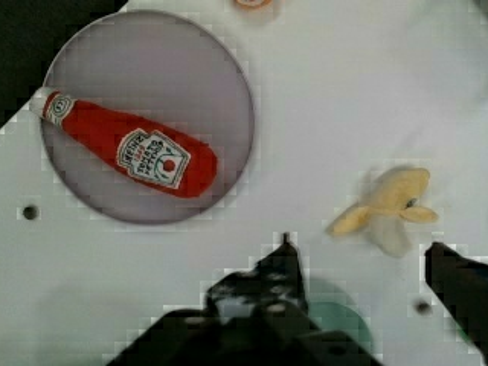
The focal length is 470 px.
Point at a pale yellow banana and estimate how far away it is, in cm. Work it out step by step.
Pixel: (389, 202)
Edge pixels: (366, 238), (429, 172)
Span in pixels = √((429 − 366)² + (238 − 172)²) = 91 px
True span ≈ 11.0 cm
Distance from the camera = focal length × true span ÷ span in pixels = 470 × 11.0 ÷ 91 = 56.8 cm
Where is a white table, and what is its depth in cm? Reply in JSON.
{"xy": [325, 115], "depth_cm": 57.5}
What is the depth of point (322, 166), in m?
0.573
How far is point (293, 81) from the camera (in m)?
0.577
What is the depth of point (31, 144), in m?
0.571
